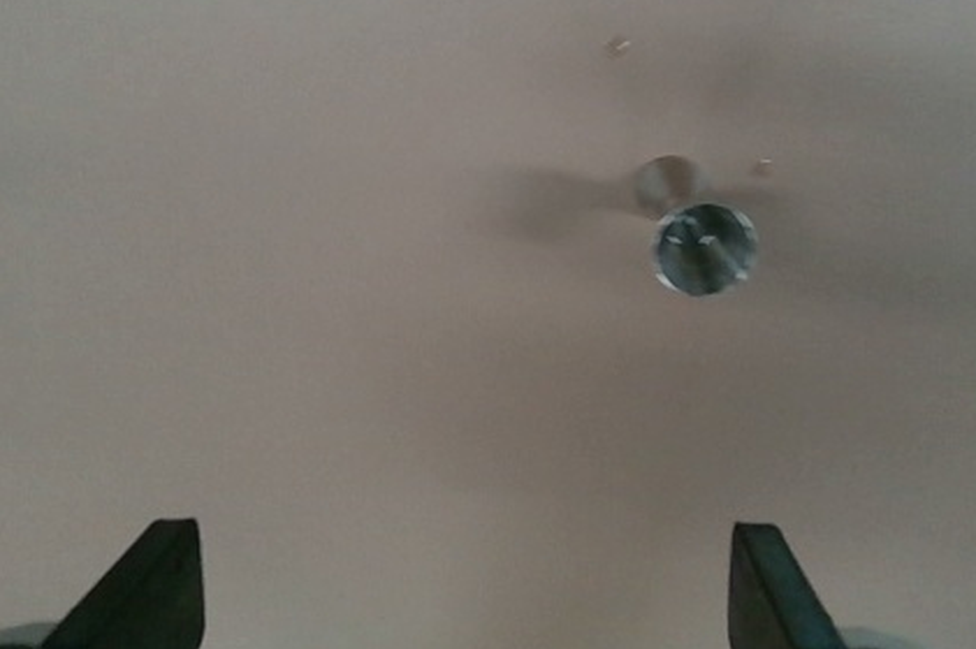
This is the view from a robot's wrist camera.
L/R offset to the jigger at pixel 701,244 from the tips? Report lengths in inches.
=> 3.8 inches right
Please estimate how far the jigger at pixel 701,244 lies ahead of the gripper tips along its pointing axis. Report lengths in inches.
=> around 10.7 inches
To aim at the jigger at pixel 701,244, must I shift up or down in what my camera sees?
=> up
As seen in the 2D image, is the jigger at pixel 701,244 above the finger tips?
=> yes
